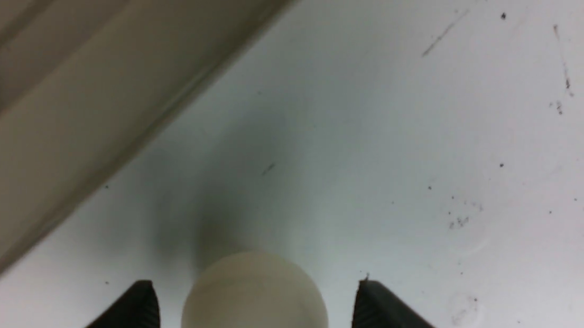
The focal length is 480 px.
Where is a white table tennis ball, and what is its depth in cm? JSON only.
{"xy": [253, 317], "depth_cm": 11.2}
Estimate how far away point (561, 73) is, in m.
0.17
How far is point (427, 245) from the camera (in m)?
0.16
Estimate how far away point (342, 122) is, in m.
0.16
